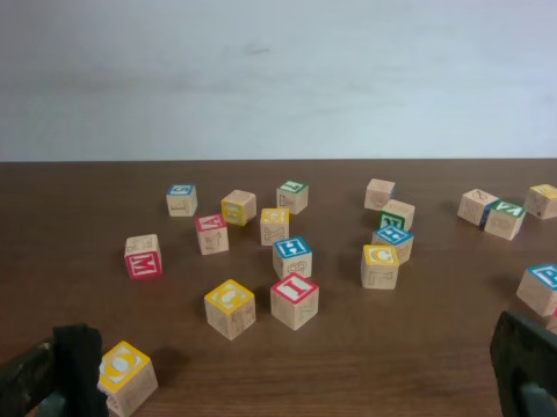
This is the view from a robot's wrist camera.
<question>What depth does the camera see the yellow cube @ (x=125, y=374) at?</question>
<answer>About 10 in.</answer>
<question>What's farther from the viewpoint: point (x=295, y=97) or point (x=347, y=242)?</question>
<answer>Point (x=295, y=97).</answer>
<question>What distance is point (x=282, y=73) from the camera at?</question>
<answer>About 23 in.</answer>
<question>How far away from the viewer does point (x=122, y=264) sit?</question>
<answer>About 16 in.</answer>
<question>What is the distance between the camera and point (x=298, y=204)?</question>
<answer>About 19 in.</answer>
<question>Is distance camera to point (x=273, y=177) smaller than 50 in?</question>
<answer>Yes.</answer>
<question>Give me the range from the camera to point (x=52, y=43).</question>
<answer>About 22 in.</answer>
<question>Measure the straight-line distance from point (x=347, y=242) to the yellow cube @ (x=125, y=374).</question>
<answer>About 10 in.</answer>
